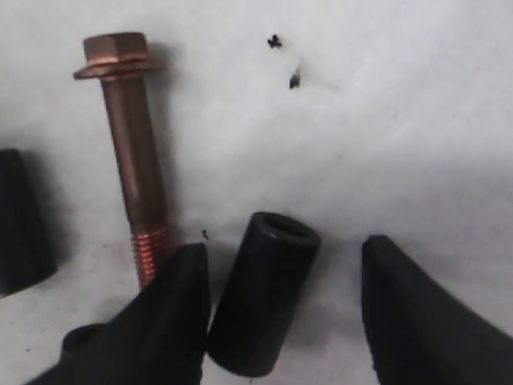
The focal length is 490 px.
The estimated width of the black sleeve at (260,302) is 2 centimeters.
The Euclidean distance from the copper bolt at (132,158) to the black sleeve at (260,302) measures 5 centimeters.
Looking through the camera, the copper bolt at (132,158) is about 12 centimeters away.
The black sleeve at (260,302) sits 11 centimeters from the camera.
